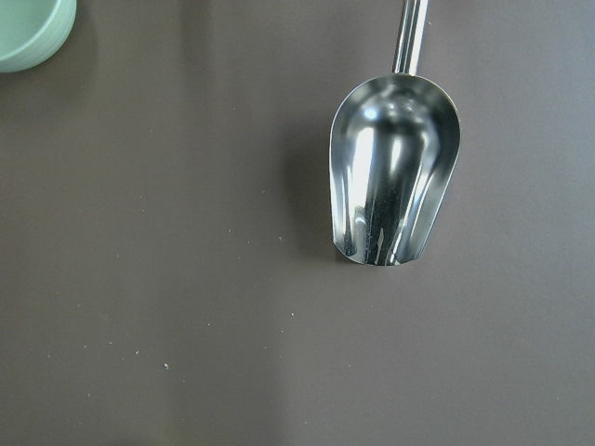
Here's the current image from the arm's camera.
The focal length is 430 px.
Operator: the depth at the spot at pixel <57, 21>?
Robot: 338 millimetres
Operator: Quick one: depth of the spot at pixel <180, 377>?
Robot: 353 millimetres
Operator: Estimate the distance from the camera to the spot at pixel <93, 96>.
Robot: 379 millimetres
Operator: The spot at pixel <515, 116> — depth?
Robot: 354 millimetres
Operator: what depth is the spot at pixel <530, 56> at
Robot: 357 millimetres
Operator: Range to the spot at pixel <70, 237>?
Robot: 369 millimetres
